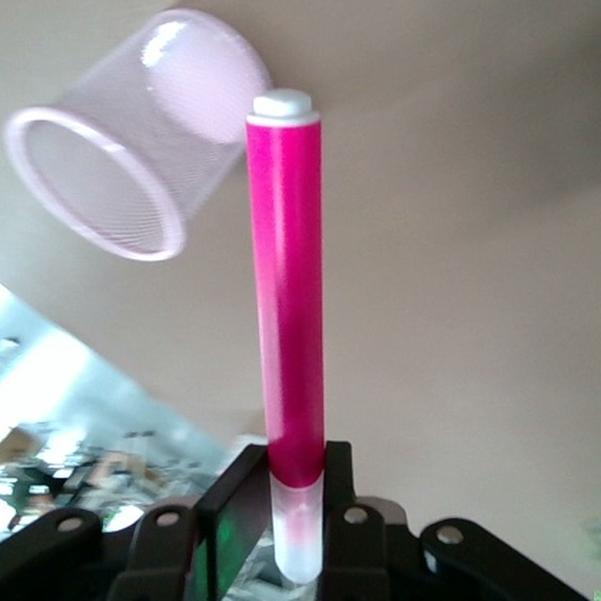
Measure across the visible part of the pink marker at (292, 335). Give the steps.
Physical size ≈ 1.4 cm
Edge pixels: (261, 336), (321, 335)
Apparent size = √((321 − 261)² + (336 − 335)²) = 60 px
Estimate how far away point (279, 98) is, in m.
0.106
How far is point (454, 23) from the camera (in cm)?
22.1
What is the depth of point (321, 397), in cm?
14.0
